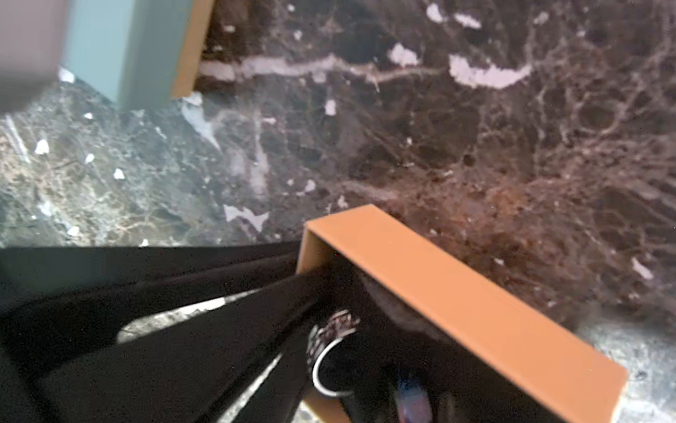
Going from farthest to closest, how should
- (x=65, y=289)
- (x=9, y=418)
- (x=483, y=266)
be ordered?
(x=483, y=266), (x=65, y=289), (x=9, y=418)

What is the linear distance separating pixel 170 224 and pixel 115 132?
0.129ft

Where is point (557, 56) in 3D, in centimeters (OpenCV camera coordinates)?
(5.4, -3.5, 9.6)

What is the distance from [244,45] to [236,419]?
101 mm

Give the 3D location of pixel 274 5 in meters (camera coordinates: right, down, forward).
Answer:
(-0.018, -0.058, 0.132)

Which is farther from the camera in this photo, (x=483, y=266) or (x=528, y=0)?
(x=483, y=266)

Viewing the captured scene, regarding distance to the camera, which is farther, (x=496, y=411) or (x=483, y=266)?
(x=483, y=266)

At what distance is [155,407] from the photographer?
0.075 metres

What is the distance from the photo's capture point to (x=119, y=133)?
7.10 inches

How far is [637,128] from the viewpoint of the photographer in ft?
0.297

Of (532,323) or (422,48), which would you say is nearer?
(532,323)

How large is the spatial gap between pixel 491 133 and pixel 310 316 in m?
0.063

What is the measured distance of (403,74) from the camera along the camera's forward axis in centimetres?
11.7

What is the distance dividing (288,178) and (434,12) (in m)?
0.067

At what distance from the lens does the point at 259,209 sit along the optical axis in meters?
0.155

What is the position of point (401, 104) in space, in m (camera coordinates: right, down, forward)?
(0.019, -0.028, 0.119)

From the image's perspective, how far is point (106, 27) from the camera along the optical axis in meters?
0.128

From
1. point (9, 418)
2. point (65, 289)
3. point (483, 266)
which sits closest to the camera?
point (9, 418)

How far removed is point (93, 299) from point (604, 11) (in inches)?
4.83

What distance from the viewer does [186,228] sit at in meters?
0.175

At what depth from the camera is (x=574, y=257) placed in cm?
10.5

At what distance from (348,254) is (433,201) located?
33 mm

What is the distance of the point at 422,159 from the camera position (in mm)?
120
